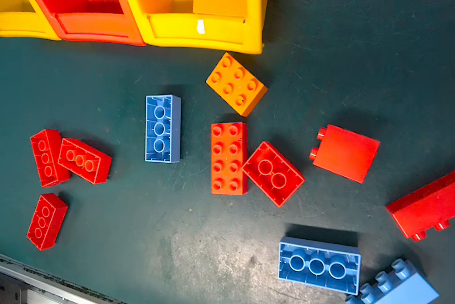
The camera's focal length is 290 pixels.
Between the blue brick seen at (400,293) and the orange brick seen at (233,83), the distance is 8 in.
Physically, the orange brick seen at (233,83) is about 2 in in length.
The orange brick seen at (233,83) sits 11 in from the camera.
